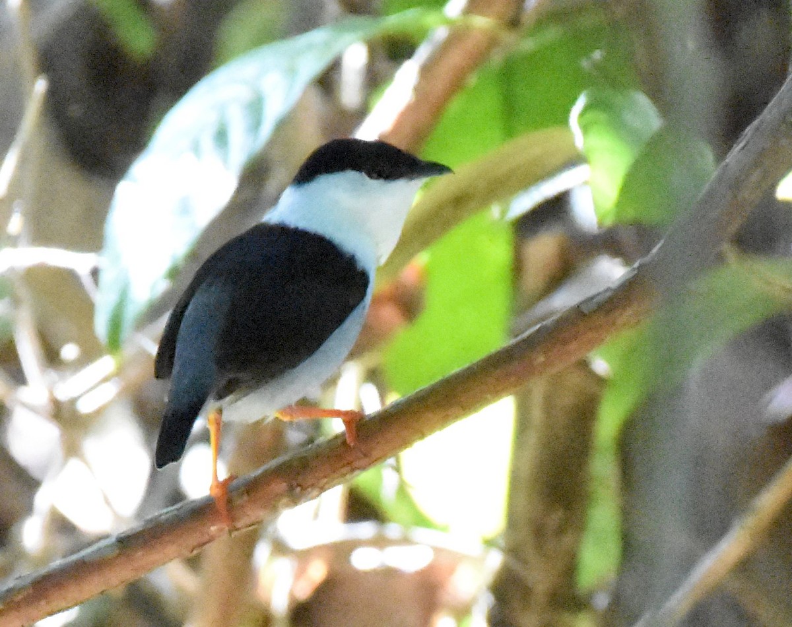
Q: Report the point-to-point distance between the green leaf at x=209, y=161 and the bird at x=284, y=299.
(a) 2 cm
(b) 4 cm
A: (b)
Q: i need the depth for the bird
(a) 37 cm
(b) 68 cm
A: (a)
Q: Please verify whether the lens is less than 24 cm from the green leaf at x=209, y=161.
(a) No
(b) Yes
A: (a)
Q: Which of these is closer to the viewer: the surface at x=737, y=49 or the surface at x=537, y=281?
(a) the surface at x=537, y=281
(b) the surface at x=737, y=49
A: (b)
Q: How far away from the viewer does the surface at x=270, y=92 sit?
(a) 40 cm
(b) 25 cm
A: (a)
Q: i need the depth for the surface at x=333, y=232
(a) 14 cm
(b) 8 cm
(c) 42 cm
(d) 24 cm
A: (c)
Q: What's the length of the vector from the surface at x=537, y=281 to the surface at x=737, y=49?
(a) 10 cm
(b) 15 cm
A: (a)
